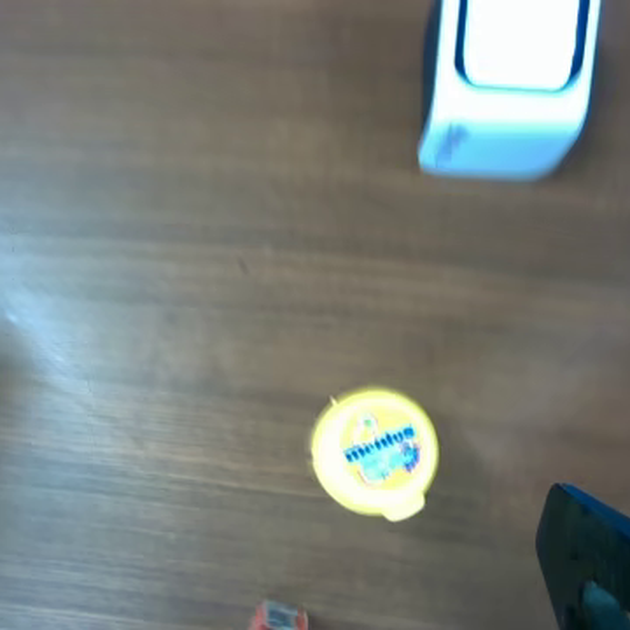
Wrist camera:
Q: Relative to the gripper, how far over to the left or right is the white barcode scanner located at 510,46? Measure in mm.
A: Right by 147 mm
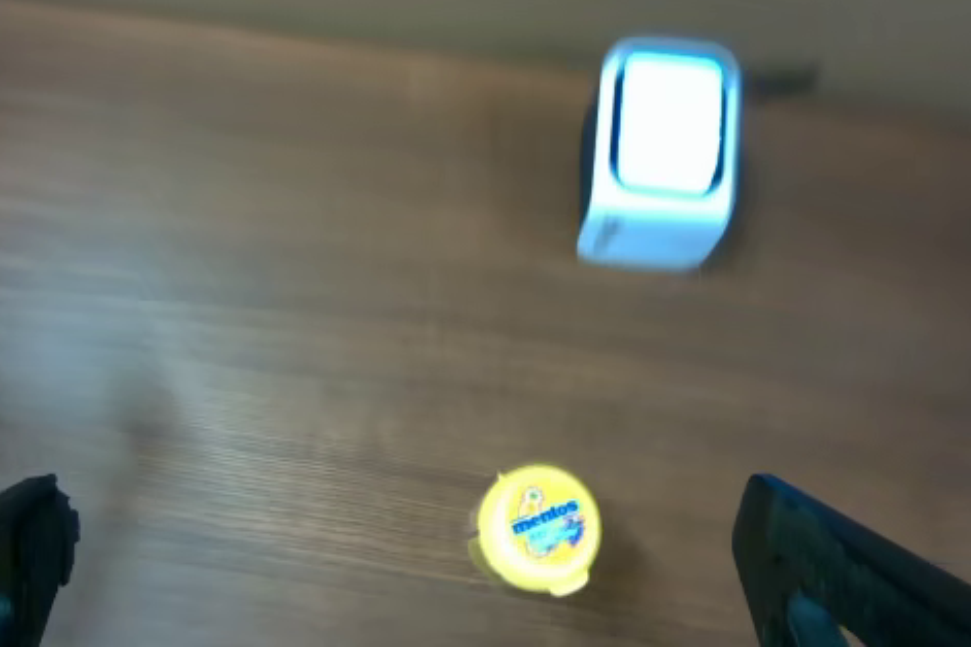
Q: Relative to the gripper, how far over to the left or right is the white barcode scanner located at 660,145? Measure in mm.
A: Right by 165 mm
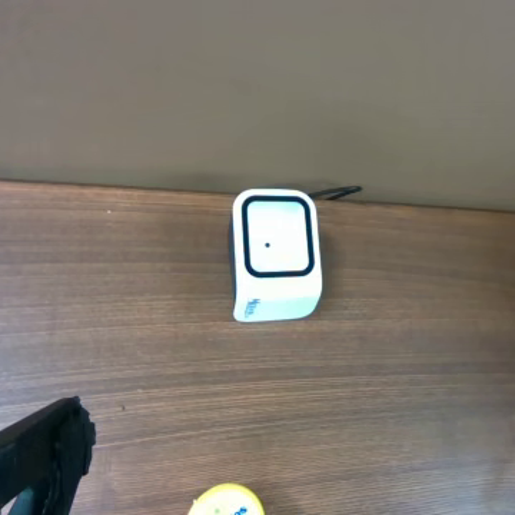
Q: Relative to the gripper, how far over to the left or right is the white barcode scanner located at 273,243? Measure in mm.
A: Left by 48 mm
